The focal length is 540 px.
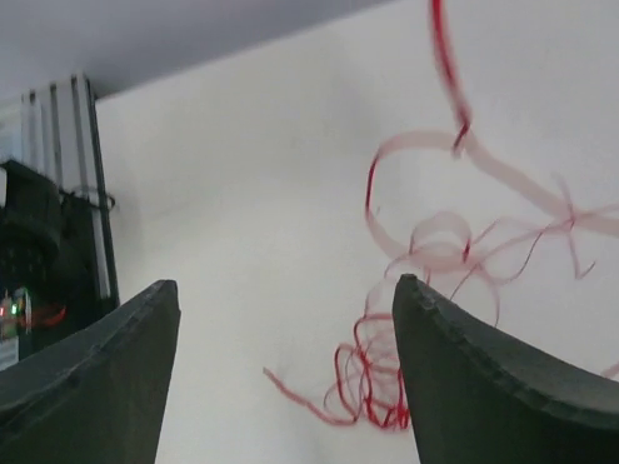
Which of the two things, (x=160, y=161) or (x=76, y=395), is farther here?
(x=160, y=161)

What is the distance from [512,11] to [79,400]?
2.316 ft

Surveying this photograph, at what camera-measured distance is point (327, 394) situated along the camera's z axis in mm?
456

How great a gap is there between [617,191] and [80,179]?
0.566m

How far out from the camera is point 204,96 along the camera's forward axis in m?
0.659

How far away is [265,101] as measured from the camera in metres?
0.639

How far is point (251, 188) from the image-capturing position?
22.70 inches

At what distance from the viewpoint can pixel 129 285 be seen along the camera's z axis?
53.7 cm

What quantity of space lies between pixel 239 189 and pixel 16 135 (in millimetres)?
324

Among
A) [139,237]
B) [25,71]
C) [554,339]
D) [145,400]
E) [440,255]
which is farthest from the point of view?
[25,71]

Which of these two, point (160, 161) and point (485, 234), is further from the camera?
point (160, 161)

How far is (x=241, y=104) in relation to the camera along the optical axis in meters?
0.642

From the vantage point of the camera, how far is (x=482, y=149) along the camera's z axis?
559 mm

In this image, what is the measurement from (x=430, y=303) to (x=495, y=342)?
0.024 m

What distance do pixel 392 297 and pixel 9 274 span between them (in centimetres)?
34.7

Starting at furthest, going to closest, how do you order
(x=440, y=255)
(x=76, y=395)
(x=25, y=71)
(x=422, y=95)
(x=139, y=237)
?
1. (x=25, y=71)
2. (x=422, y=95)
3. (x=139, y=237)
4. (x=440, y=255)
5. (x=76, y=395)

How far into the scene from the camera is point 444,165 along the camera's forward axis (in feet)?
1.824

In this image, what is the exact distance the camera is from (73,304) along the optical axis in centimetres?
52.9

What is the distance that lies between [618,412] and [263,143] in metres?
0.568

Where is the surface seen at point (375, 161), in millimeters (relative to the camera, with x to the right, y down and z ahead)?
(69, -74, 571)

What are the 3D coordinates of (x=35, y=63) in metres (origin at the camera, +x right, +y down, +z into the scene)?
(-0.352, -0.217, 0.675)

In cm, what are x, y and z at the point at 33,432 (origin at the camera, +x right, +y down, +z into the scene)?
(-3.3, 2.4, 6.4)

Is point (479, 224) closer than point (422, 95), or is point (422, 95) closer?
point (479, 224)
